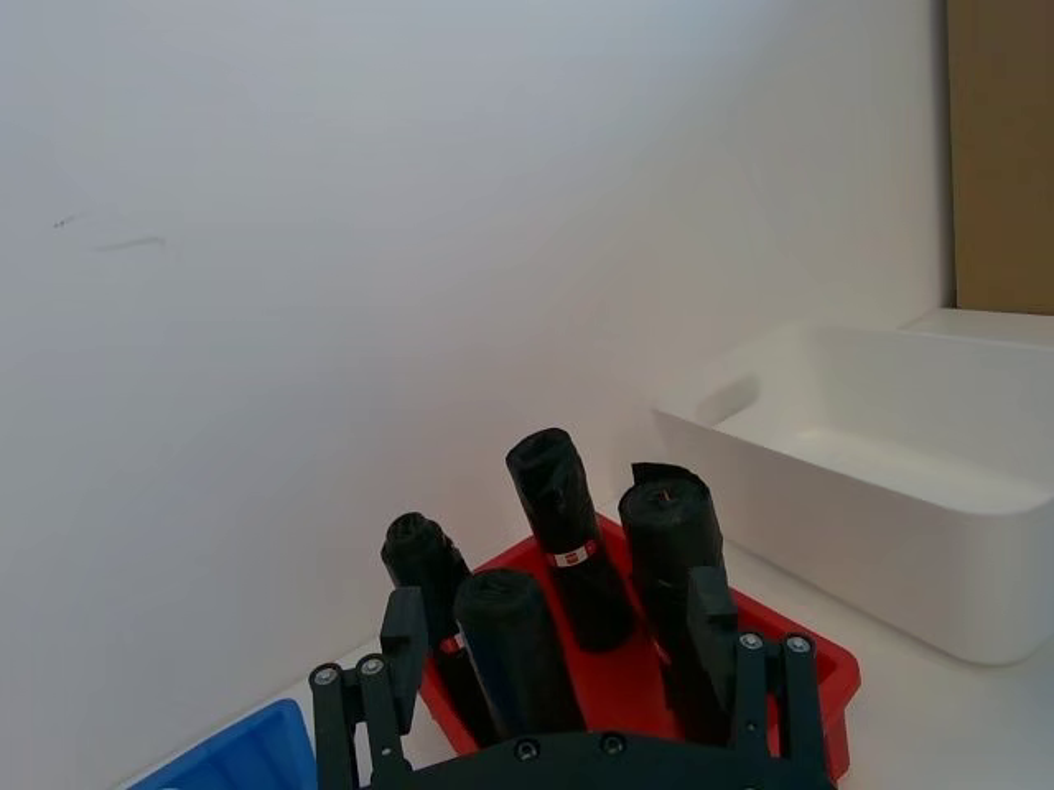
i need the depth for the black roll @ (547, 469)
(in centimeters) -> 39.3
Teleop here, how wide is the black roll @ (547, 469) so I can set the jaws? (in centimeters) -> 3.7
